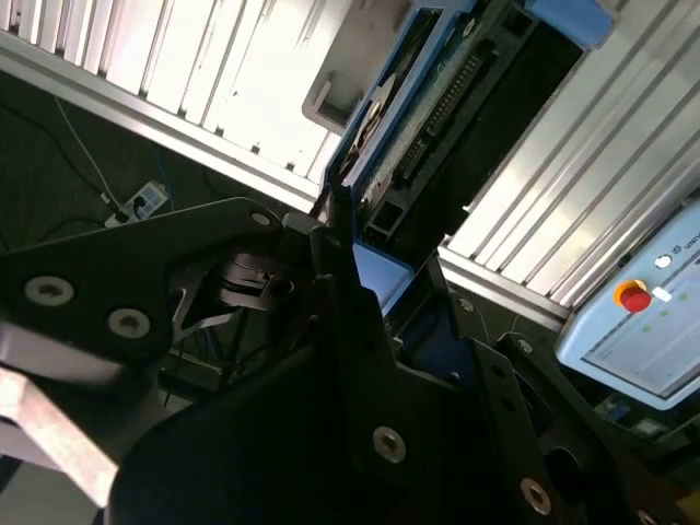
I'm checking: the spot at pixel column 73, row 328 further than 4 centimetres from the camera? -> yes
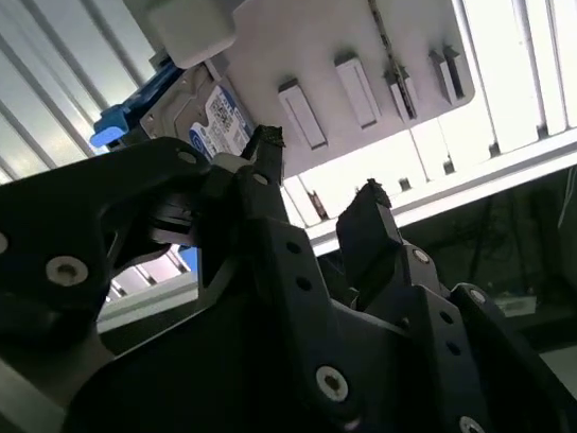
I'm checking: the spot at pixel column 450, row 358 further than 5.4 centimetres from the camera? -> yes
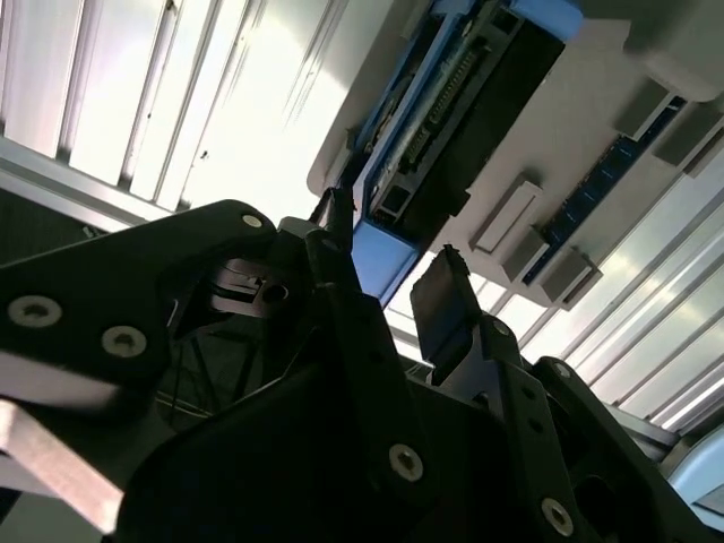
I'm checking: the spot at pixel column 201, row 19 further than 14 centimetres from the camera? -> yes
